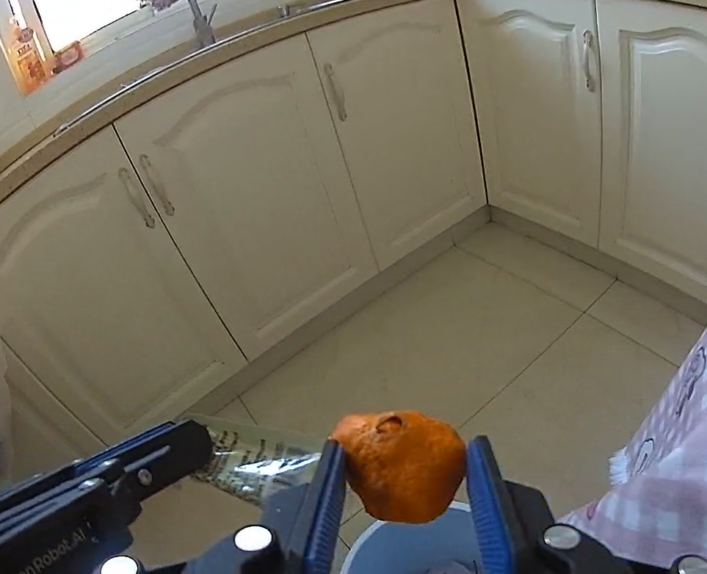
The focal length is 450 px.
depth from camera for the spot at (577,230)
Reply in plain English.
The depth of the spot at (577,230) is 1111 millimeters.

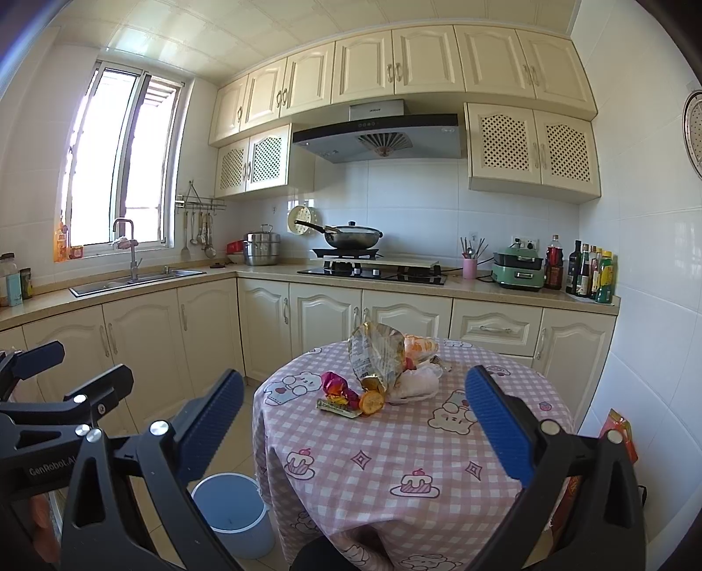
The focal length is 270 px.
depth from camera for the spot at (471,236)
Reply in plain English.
The depth of the spot at (471,236) is 1502 millimeters.

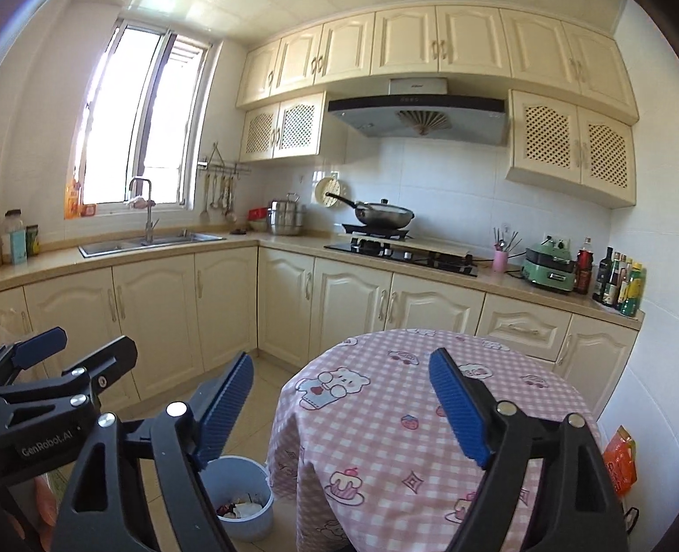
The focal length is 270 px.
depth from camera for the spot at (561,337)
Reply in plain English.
The depth of the spot at (561,337) is 804 millimeters.

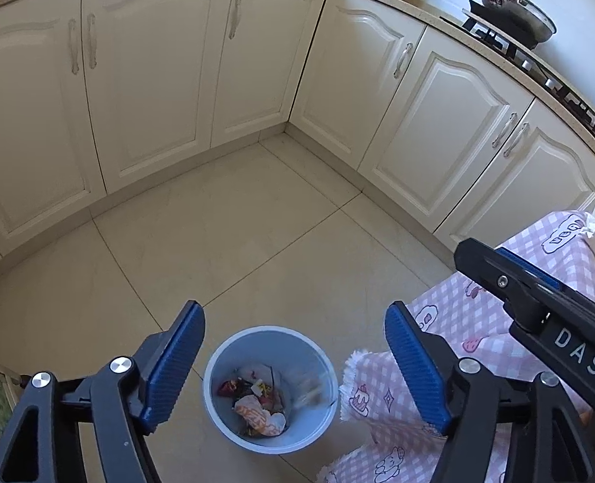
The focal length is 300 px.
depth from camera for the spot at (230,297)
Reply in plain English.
The depth of the spot at (230,297) is 855 millimeters.

